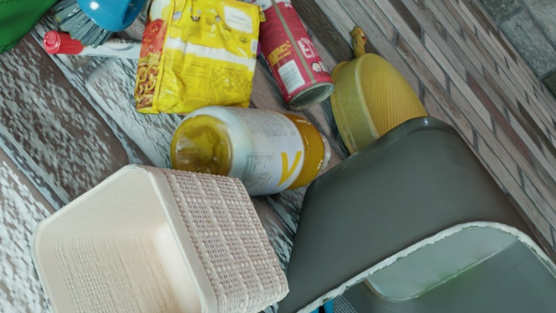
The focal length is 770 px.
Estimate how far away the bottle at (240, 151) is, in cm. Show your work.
Endpoints: (171, 143), (330, 158)
True size ≈ 12.8 cm
Size in the image = √((330 - 171)² + (158 - 143)²) = 160 px
Depth = focal length × true size / size in the image = 770 × 12.8 / 160 = 61.6 cm
